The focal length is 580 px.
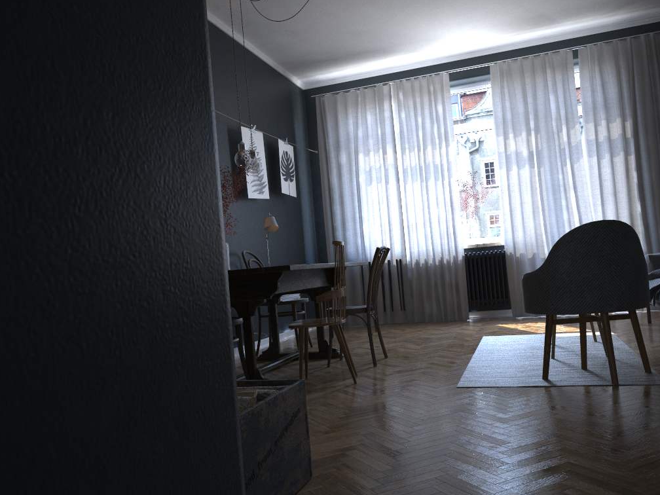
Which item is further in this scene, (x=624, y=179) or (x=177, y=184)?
(x=624, y=179)

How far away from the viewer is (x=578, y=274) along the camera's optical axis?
2879 millimetres

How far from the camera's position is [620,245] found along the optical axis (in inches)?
112

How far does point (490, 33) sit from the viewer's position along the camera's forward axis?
20.0ft

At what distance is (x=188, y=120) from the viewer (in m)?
1.24

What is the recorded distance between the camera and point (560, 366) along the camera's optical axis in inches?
133

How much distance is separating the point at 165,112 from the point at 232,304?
2.34 m

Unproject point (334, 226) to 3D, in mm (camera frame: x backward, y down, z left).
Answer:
(-6964, -247, -59)

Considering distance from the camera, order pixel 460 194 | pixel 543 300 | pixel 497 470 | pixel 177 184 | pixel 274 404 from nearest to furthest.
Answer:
pixel 177 184, pixel 274 404, pixel 497 470, pixel 543 300, pixel 460 194

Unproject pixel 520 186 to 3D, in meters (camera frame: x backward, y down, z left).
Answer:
(-6.22, -0.65, -2.03)

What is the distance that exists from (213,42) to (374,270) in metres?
2.63

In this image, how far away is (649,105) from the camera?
19.2 ft

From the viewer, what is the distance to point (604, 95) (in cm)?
599

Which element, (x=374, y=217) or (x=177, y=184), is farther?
(x=374, y=217)

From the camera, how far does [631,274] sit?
2.87m

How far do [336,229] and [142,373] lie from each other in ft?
19.6

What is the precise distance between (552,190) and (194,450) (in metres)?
5.73

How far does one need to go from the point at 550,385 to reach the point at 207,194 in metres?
2.30

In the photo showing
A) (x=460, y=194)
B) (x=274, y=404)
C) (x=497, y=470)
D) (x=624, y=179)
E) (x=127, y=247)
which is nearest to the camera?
(x=127, y=247)

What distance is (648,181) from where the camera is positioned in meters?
5.87

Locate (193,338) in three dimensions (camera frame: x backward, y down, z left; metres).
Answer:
(-1.17, 0.18, 0.28)

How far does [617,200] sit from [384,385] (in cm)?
393

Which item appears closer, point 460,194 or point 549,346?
point 549,346
